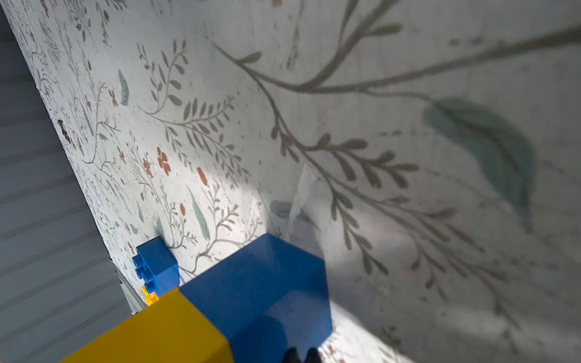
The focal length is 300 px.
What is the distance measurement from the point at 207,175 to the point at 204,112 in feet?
0.10

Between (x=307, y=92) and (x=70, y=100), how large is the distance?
0.35m

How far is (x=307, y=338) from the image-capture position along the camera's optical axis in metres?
0.10

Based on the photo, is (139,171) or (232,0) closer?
(232,0)

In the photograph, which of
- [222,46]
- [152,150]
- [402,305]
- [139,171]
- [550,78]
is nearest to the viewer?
[550,78]

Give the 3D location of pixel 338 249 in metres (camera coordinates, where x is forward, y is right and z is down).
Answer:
(0.092, 0.015, 0.020)

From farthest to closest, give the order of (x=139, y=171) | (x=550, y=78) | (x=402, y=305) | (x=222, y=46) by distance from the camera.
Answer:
1. (x=139, y=171)
2. (x=222, y=46)
3. (x=402, y=305)
4. (x=550, y=78)

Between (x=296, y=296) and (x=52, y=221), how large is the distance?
63.0 centimetres

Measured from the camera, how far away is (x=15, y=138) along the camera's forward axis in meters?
0.50

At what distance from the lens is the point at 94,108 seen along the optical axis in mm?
264

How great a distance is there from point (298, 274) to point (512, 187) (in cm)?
6.5

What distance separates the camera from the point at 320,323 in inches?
4.10

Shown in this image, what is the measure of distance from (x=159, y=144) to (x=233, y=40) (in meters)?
0.10

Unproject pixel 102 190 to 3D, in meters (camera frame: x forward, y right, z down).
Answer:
(0.379, -0.231, 0.011)

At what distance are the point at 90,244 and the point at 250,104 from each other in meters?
0.64

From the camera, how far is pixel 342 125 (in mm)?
75

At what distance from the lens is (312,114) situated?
0.268 feet

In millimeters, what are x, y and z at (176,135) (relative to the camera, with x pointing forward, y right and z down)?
(155, -58, -22)

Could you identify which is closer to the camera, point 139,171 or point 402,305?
point 402,305

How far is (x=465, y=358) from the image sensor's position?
70 millimetres

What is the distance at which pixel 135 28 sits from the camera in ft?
0.48

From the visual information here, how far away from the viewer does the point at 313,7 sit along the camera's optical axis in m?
0.07

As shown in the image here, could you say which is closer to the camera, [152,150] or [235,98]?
[235,98]
